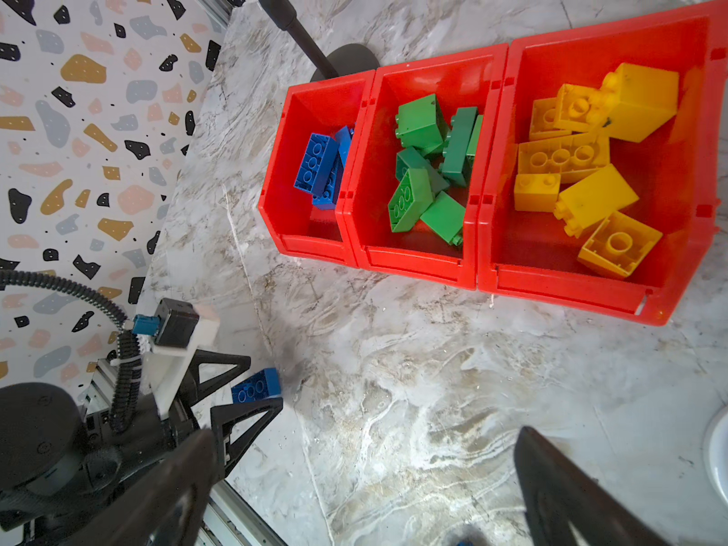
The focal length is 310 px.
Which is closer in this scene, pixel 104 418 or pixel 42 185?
pixel 104 418

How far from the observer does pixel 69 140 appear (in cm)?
52.3

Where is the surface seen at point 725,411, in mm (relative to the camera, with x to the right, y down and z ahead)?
(232, 83, 195)

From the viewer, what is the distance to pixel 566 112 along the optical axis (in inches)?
9.85

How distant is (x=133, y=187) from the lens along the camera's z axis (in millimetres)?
610

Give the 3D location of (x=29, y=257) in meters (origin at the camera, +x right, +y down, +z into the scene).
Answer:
(-0.565, -0.024, 0.518)

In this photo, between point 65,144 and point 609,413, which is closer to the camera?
point 609,413

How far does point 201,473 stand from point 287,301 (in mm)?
322

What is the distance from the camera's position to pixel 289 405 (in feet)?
1.226

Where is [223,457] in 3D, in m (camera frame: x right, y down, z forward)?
(-0.126, 0.155, 0.276)

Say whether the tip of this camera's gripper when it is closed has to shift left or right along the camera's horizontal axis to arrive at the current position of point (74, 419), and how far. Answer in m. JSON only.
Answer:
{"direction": "left", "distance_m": 0.189}

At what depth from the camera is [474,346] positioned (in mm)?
282

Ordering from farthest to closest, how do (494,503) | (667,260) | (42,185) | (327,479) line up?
(42,185), (327,479), (494,503), (667,260)

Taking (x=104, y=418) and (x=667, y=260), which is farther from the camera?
(x=104, y=418)

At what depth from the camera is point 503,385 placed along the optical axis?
0.868ft

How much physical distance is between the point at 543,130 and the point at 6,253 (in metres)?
0.773

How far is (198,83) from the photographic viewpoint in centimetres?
65.7

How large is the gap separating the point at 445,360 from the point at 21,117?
704 mm

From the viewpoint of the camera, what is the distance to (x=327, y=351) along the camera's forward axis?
0.360 m

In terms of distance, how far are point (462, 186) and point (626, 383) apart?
0.652 feet

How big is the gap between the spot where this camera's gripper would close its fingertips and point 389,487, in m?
0.250

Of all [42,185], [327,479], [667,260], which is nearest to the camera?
[667,260]

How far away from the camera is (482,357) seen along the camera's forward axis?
0.277 m

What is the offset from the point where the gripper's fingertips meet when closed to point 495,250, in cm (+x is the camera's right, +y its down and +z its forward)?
(10.5, -6.6, 14.8)

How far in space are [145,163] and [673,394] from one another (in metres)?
0.821

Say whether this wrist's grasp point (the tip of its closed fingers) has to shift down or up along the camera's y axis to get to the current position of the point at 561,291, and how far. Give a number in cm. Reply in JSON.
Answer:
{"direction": "up", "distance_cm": 3.7}

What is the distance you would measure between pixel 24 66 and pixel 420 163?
0.623 m
